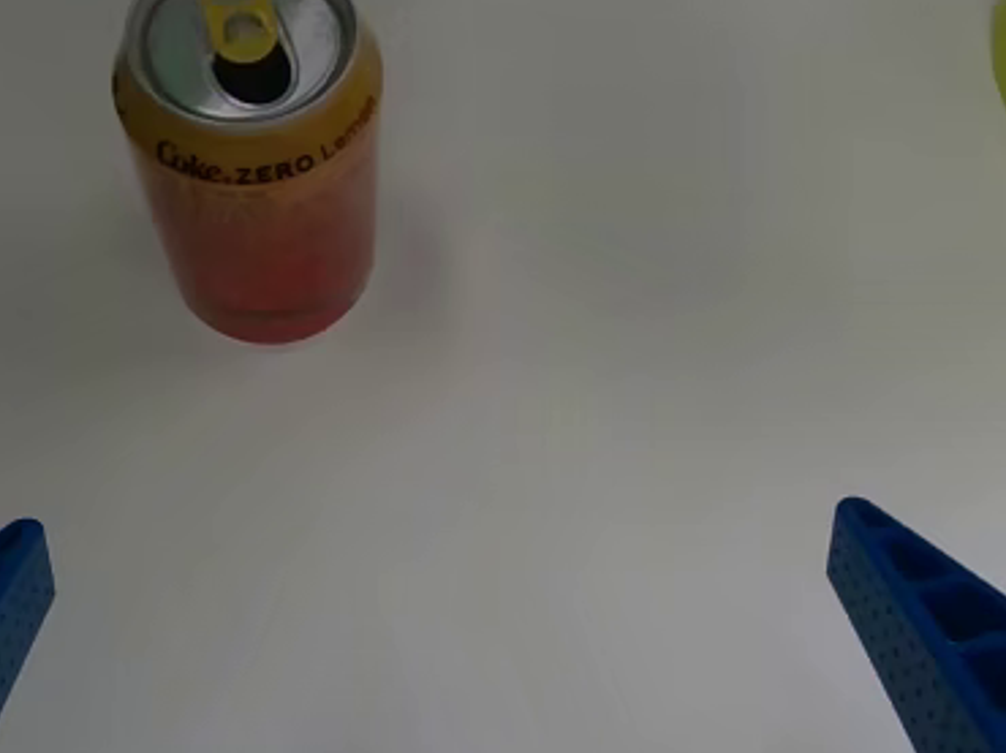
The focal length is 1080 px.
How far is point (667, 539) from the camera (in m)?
0.326
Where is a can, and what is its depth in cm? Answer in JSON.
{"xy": [251, 118], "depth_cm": 24.0}
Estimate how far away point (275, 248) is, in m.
0.280
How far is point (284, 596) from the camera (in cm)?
30.4
